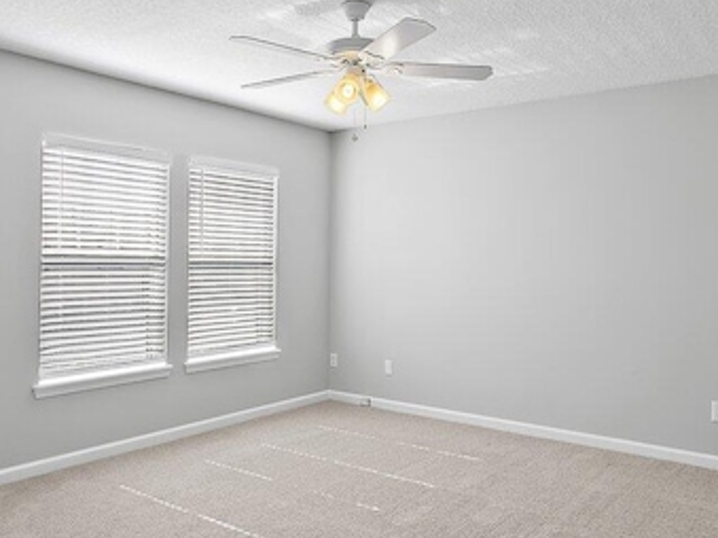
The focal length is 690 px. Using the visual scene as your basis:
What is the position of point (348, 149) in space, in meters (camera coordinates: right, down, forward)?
(-0.10, -1.12, 6.40)

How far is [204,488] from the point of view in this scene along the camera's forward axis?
408 centimetres

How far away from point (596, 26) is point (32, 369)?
3.85 meters

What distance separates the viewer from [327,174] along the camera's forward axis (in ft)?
21.3

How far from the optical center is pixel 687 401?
466 centimetres

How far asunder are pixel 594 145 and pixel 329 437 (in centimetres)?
291

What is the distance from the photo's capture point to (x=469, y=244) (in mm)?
5632

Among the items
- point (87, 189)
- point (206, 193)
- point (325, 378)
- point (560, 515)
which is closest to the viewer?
point (560, 515)

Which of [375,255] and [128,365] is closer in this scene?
[128,365]

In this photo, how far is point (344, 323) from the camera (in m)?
6.46

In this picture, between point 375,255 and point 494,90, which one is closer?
point 494,90

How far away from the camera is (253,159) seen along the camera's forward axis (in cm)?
572

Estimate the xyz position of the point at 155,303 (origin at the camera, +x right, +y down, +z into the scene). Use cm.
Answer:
(-148, 25, 499)

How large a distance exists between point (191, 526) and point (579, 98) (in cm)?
388

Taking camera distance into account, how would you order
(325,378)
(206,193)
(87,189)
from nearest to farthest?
(87,189) < (206,193) < (325,378)

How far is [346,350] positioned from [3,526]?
3447 millimetres

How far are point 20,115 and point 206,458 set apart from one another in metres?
2.49

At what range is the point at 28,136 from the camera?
13.8 ft

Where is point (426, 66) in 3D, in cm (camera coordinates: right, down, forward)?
(32, -97, 327)

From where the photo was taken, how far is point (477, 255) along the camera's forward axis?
5.58 m

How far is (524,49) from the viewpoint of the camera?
401cm

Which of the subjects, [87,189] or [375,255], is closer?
[87,189]

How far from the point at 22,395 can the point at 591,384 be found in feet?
12.6
